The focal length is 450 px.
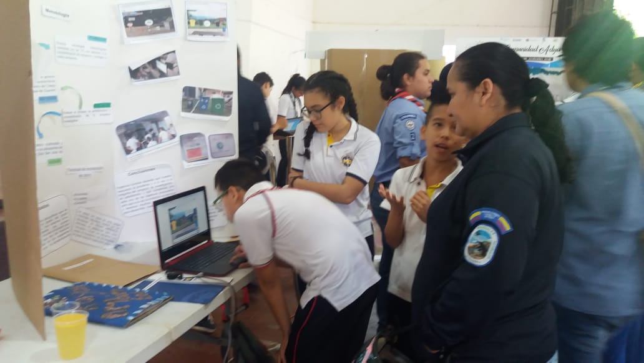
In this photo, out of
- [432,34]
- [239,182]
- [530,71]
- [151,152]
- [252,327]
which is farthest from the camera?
[432,34]

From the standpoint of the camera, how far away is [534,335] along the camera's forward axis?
3.23ft

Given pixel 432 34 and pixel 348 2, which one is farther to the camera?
pixel 348 2

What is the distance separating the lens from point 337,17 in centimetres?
693

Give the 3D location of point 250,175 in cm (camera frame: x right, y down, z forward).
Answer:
(-25, -2, 158)

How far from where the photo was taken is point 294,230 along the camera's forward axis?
1.41 meters

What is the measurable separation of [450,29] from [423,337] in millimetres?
6581

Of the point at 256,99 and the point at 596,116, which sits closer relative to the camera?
the point at 596,116

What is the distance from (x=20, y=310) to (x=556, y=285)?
148cm

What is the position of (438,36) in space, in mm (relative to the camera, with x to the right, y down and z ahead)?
(1249, -1553, 4879)

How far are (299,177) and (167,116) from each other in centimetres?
61

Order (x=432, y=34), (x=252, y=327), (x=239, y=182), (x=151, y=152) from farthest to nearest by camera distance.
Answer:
(x=432, y=34) > (x=252, y=327) > (x=151, y=152) > (x=239, y=182)

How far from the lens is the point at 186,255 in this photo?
1708 millimetres

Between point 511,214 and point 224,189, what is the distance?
3.26 ft

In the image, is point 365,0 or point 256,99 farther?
point 365,0

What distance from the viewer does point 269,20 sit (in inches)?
202

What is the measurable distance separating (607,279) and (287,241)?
89cm

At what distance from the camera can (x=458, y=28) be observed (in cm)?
684

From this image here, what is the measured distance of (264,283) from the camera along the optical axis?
149 centimetres

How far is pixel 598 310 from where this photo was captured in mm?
1205

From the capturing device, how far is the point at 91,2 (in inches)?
63.3

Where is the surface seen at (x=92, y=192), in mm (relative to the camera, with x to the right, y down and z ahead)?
(-852, 39, 1689)

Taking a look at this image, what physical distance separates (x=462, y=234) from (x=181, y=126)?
1.33 metres
